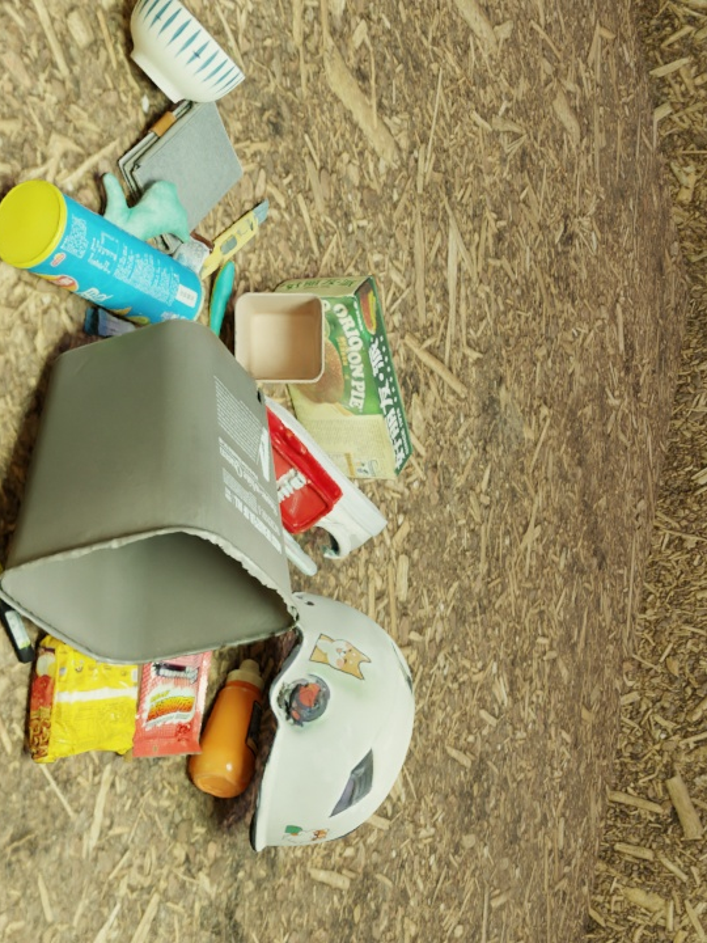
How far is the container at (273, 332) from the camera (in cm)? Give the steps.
Edge pixels: (279, 292), (279, 383)
True size ≈ 9.5 cm
Size in pixels = 383 - 292 = 91 px
Focal length ≈ 1200 px
Depth = focal length × true size / size in pixels = 1200 × 9.5 / 91 = 125.3 cm
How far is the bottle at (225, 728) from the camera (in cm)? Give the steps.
Edge pixels: (255, 661), (200, 790)
True size ≈ 14.7 cm
Size in pixels = √((255 - 200)² + (790 - 661)²) = 140 px
Depth = focal length × true size / size in pixels = 1200 × 14.7 / 140 = 126.0 cm
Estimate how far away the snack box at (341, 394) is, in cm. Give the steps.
Edge pixels: (322, 277), (367, 479)
True size ≈ 23.8 cm
Size in pixels = √((367 - 322)² + (479 - 277)²) = 207 px
Depth = focal length × true size / size in pixels = 1200 × 23.8 / 207 = 138.0 cm
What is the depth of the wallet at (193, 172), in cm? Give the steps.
Edge pixels: (217, 107), (128, 198)
True size ≈ 12.2 cm
Size in pixels = √((217 - 128)² + (198 - 107)²) = 127 px
Depth = focal length × true size / size in pixels = 1200 × 12.2 / 127 = 115.3 cm
